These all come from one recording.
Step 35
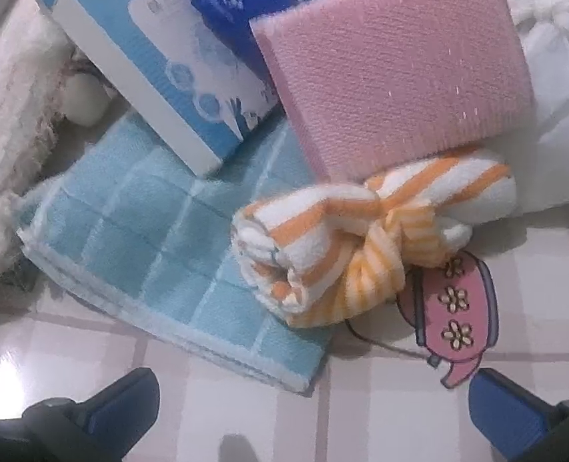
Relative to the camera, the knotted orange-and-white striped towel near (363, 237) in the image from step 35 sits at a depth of 18.8 centimetres.
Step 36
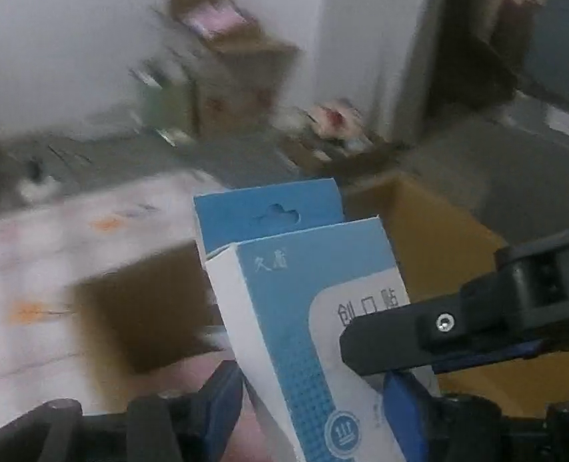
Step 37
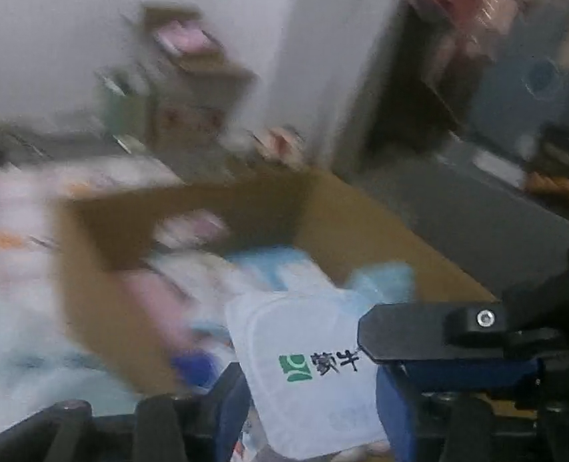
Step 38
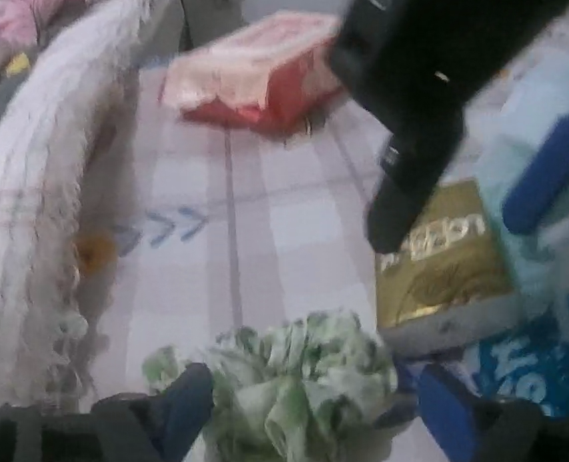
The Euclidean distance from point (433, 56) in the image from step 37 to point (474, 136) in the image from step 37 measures 57.6 centimetres.
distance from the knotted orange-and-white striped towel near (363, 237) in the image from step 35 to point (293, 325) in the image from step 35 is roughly 4.3 centimetres
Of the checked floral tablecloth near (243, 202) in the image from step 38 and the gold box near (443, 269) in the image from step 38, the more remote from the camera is the checked floral tablecloth.
